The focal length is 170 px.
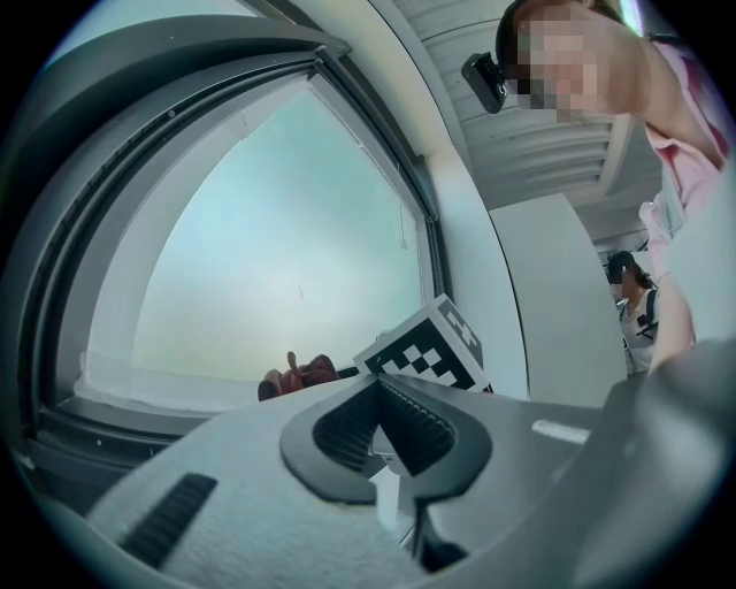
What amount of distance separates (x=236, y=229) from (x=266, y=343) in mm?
142

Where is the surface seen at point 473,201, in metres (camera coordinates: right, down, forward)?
(0.539, -0.473, 0.799)

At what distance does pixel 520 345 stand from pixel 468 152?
1.562 metres

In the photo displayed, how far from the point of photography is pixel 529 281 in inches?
22.10

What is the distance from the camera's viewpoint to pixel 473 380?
0.291ft

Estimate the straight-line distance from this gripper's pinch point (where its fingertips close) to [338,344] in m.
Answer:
0.185

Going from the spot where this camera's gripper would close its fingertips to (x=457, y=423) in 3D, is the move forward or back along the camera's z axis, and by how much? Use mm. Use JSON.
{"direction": "back", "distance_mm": 56}

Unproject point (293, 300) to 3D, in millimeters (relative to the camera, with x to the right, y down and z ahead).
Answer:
(-108, 15, 227)

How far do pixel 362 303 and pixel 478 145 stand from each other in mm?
1778

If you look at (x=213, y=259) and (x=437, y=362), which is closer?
(x=437, y=362)

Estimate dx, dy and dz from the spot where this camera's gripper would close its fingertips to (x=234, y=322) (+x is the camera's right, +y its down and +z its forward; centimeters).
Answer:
(-15.8, -1.8, 4.8)

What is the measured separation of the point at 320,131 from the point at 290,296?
1.351ft

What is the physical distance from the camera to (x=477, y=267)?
2.283 ft

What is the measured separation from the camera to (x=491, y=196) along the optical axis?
1.592 meters

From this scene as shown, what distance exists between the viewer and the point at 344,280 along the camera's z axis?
0.323 m

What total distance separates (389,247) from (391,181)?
0.323 meters

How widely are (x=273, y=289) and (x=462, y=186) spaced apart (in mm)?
1103

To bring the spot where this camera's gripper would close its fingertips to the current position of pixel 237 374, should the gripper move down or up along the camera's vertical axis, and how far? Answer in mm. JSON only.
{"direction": "down", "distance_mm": 37}

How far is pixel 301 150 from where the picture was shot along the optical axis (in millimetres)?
277

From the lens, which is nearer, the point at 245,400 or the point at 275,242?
the point at 245,400

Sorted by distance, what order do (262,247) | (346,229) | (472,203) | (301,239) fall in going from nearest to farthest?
1. (262,247)
2. (301,239)
3. (346,229)
4. (472,203)

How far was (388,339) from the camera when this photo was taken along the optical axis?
0.107 m

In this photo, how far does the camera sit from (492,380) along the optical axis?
20.73 inches

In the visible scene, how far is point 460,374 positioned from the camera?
91 millimetres

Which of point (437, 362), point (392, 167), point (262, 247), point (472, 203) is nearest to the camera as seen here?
point (437, 362)

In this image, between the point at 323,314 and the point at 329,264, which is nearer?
the point at 323,314

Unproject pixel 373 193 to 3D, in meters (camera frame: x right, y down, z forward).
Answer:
(0.002, -0.297, 0.497)
